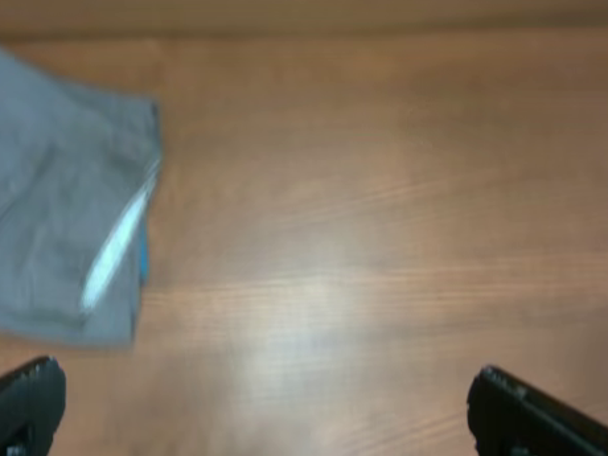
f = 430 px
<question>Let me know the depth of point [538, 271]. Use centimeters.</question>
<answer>56.3 cm.</answer>
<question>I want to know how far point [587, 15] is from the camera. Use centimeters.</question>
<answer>71.9 cm.</answer>
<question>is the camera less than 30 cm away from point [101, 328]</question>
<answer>No.</answer>
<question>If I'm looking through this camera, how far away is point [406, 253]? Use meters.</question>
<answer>0.543 m.</answer>
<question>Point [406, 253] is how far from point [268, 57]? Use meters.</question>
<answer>0.339 m.</answer>
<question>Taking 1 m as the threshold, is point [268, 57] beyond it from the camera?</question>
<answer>No.</answer>
